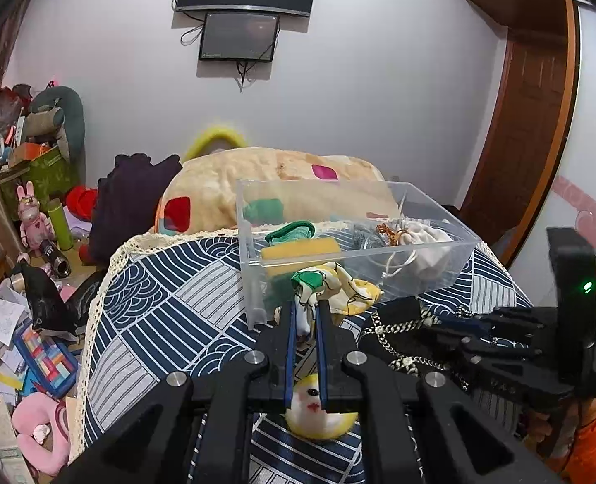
Question: What's the depth of point (484, 292) in this frame? No need to be exact.
Answer: 26 cm

Question: How far back from the lens is the yellow flowery cloth at (336, 287)? No need to be exact.
Answer: 13 cm

Question: Estimate the camera's range to the white pouch at (424, 246). No need to be exact.
Answer: 21 cm

Question: Estimate depth: point (143, 222). No need to be exact.
Answer: 55 cm

Question: Give me the depth of point (470, 131). No need to be exact.
Answer: 170 cm

Question: Given 200 cm, is point (509, 255) nearer the camera than that? (Y/N)
Answer: Y

Question: Identify whichever of point (457, 368) and point (521, 196) lies farther from the camera.
Answer: Point (521, 196)

Question: Along the viewing direction, how far away is point (403, 134)? No need to be exact.
Answer: 162 cm

